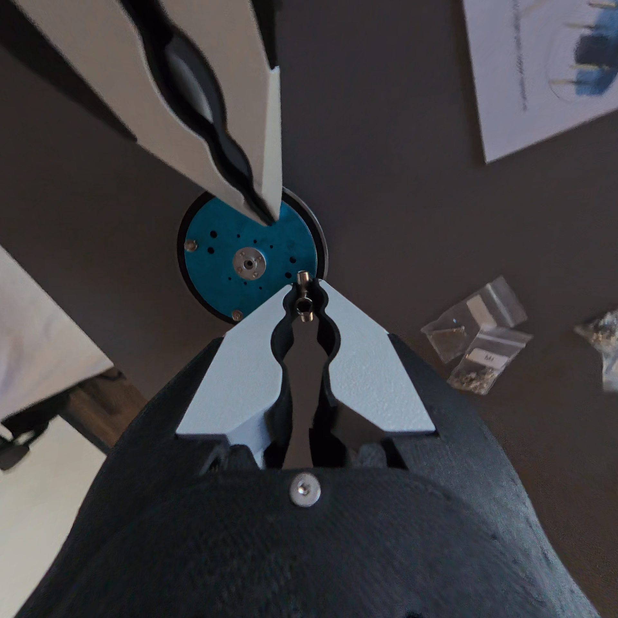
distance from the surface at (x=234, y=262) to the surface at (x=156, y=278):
7.7 centimeters.
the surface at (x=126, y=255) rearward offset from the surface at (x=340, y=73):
4.6 centimeters.
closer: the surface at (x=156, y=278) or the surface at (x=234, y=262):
The surface at (x=234, y=262).
